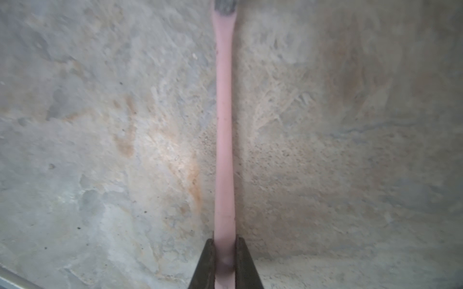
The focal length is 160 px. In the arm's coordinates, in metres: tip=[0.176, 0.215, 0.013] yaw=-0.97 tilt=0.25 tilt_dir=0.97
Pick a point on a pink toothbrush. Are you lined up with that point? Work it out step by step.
Pink toothbrush: at (224, 124)
Spot straight below the gripper: (225, 245)
Offset right in the picture ≈ -0.001 m
Offset up in the picture ≈ 0.066 m
Picture right, in the arm's axes = (cos(yaw), sin(yaw)) = (cos(-0.97), sin(-0.97)) = (0.565, -0.825)
Picture up, in the arm's axes = (-sin(yaw), cos(yaw)) = (0.825, 0.565)
Move = offset right × picture right + offset up × picture up = -0.001 × (0.565, -0.825) + 0.066 × (0.825, 0.565) = (0.054, 0.038) m
New position = tip + move = (0.176, 0.215) + (0.054, 0.038) = (0.230, 0.253) m
Distance to move = √(0.054² + 0.038²) = 0.066 m
Lined up (within 0.02 m)? 0.066 ≥ 0.02, so no
